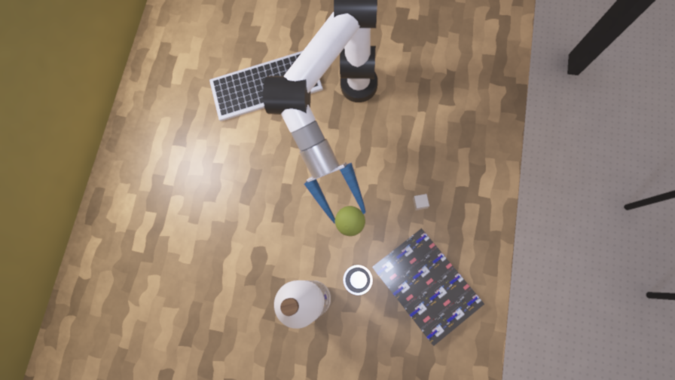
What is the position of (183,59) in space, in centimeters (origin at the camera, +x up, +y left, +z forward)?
(38.6, 45.5, 115.4)

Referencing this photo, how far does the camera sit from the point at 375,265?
3.168 feet

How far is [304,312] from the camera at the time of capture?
2.319 ft

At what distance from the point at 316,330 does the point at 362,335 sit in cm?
11.2

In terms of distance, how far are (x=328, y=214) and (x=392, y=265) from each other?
0.216 metres

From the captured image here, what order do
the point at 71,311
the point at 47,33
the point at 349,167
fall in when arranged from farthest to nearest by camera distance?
1. the point at 71,311
2. the point at 47,33
3. the point at 349,167

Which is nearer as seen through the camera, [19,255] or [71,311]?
[19,255]

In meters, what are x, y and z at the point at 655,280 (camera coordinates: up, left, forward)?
(-0.384, -1.355, 1.668)

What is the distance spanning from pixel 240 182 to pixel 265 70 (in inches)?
12.96

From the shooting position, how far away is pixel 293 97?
0.781 m

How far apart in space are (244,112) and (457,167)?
0.598 meters

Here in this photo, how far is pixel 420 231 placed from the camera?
976 mm

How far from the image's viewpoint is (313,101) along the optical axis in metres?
1.092

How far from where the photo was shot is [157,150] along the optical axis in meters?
1.094

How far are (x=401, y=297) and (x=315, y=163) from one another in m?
0.392

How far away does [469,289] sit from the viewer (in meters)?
0.937

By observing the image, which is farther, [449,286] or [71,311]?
[71,311]

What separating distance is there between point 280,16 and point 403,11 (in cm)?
36.1

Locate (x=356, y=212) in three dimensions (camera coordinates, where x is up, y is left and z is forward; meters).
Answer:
(-0.050, -0.042, 0.857)

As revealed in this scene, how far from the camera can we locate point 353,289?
3.060 feet

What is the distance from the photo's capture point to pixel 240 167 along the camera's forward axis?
3.494 feet

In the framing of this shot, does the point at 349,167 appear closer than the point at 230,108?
Yes

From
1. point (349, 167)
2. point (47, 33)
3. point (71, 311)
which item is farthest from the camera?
point (71, 311)
